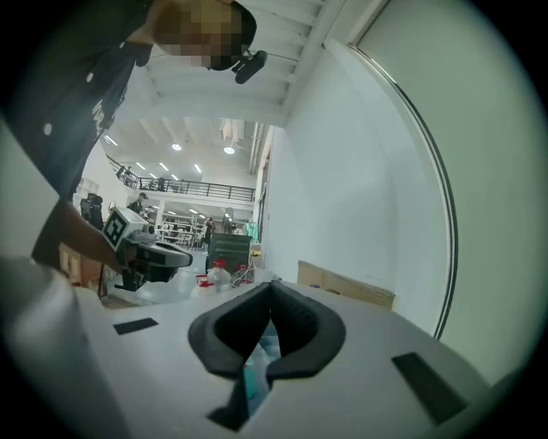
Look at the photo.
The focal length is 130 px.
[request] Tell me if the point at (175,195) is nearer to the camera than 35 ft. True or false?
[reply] True
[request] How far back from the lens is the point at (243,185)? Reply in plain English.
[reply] Maybe 20.3 ft.
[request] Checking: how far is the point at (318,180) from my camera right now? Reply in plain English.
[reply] That's 2.3 ft.
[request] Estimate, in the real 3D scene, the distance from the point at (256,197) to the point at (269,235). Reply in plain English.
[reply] It's about 13.5 ft.
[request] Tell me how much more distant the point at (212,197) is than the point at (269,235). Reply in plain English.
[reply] Roughly 13.0 ft farther from the camera.
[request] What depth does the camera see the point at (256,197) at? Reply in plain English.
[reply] About 19.3 ft from the camera.
